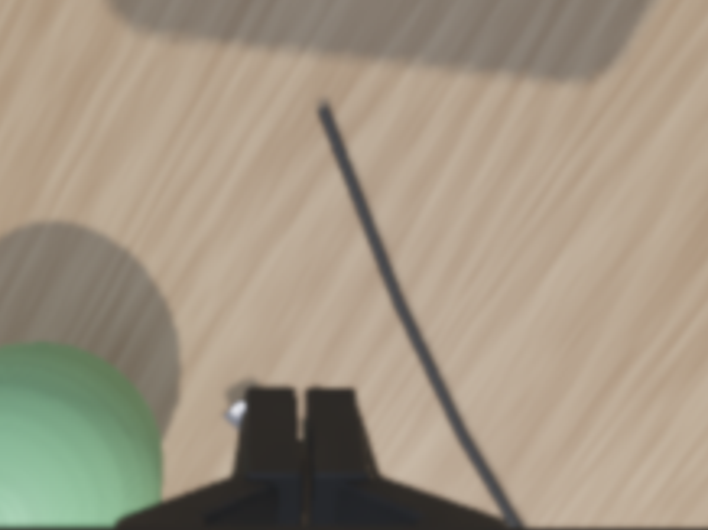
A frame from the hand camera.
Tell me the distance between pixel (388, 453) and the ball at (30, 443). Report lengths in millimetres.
110 mm
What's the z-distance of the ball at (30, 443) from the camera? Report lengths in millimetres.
242 mm
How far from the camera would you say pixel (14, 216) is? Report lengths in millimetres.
298 mm
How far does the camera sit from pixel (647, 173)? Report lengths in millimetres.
288 mm
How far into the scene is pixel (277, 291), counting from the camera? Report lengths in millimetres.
298 mm
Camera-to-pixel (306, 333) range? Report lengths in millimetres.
300 mm
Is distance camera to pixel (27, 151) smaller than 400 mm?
yes
